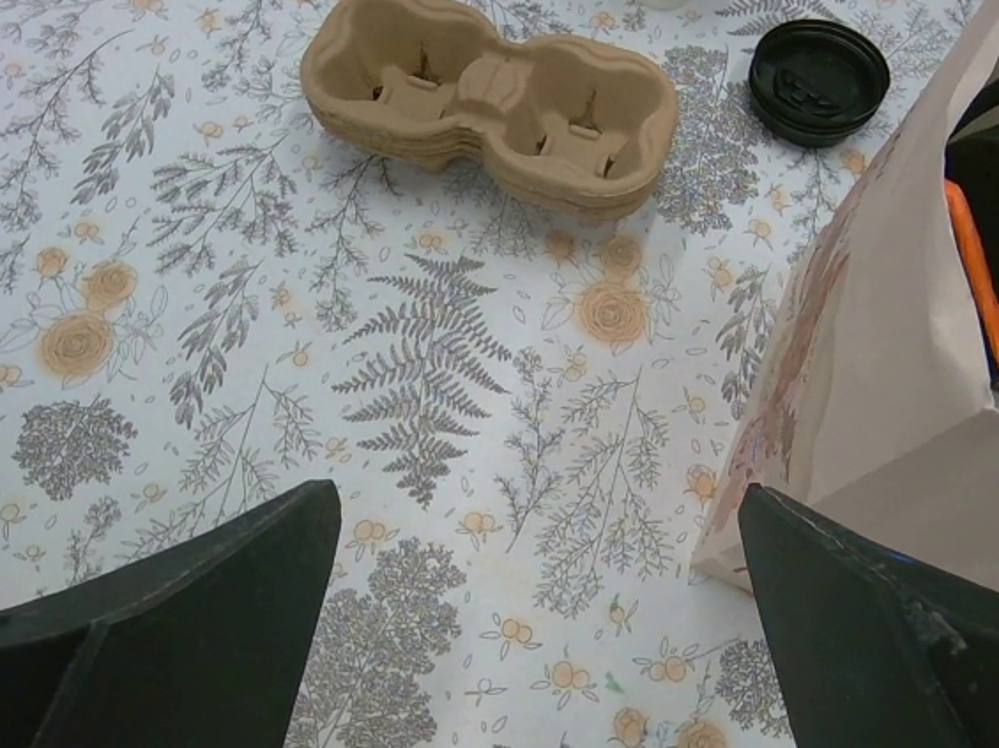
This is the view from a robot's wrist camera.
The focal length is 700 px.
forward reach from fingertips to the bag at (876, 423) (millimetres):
26
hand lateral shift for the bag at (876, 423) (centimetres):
right 8.3
